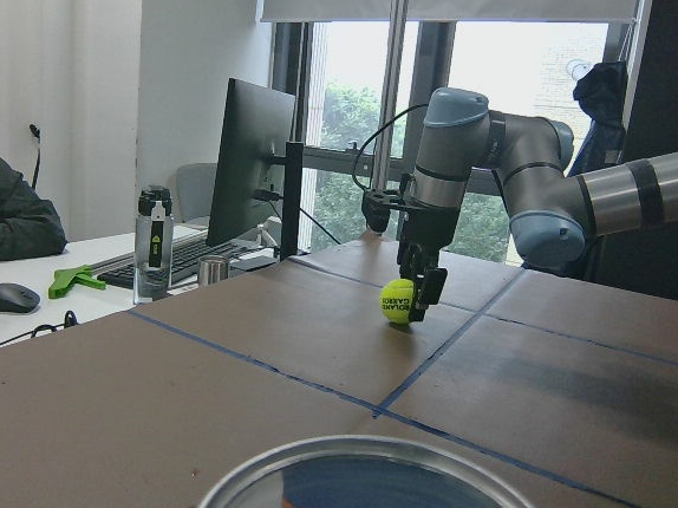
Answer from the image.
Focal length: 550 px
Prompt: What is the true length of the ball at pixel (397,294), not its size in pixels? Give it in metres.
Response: Approximately 0.066 m.

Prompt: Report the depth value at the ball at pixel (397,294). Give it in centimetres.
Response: It's roughly 80.4 cm from the lens.

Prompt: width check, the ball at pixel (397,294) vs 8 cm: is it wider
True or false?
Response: False.

